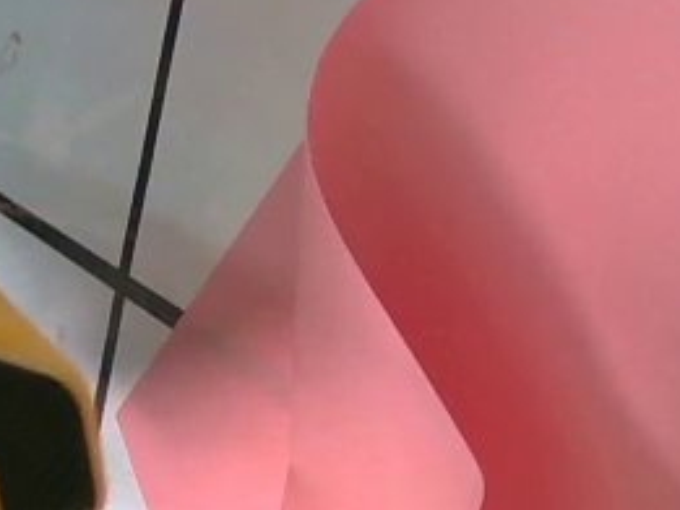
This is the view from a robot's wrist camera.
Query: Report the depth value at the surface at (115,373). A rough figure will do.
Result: 184 mm.
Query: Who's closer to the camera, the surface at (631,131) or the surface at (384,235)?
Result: The surface at (631,131).
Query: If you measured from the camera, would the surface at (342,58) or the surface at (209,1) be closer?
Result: The surface at (342,58).
